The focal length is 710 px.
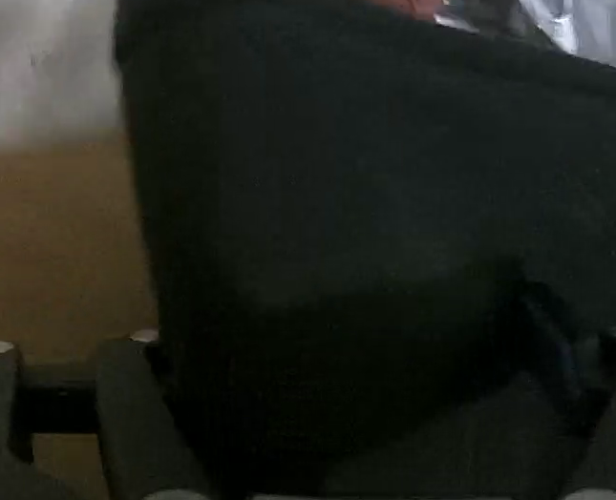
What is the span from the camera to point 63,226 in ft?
0.674

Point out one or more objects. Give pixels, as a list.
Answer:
- soft black knitted garment (469, 166)

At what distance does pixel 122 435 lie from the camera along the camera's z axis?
82 mm

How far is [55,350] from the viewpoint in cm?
17.9

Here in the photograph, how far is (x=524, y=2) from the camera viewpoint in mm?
668

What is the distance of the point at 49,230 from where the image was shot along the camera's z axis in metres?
0.202

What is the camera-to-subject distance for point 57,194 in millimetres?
212

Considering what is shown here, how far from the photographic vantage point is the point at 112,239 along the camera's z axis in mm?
210
